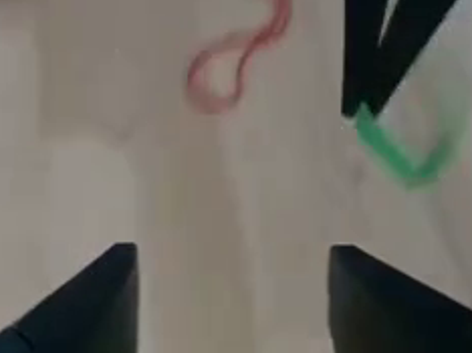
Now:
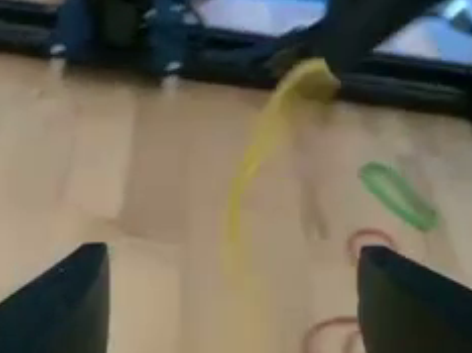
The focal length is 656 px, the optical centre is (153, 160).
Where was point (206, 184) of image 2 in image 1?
out of view
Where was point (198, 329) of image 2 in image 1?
[65, 89]
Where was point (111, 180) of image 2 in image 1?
out of view
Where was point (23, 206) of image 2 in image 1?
out of view
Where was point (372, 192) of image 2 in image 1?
out of view
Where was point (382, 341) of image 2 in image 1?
on the gripper
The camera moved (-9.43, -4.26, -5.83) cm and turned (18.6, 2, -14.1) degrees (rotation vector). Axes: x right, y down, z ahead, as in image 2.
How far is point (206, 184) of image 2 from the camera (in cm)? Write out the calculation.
Same point in image 1: out of view, so can't triangulate
Depth ≈ 51.9 cm
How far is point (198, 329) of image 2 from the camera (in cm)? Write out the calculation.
Same point in image 1: (65, 89)
Lens distortion: small
Corrected for the turn = (65, 89) rotated by (-18.6, -2, 14.1) degrees = (34, 280)
Disparity in x = 34 - 198 = -164 px
Pixels from centre = 34 - 153 = -119 px
Depth = (focal length · move right - pixels from centre · move ahead) / disparity = (656 · (-9.43) - (-119) · (-5.83)) / (-164) = (-6186.08 - 693.77) / (-164) = -6879.85 / (-164) = 42.0 cm
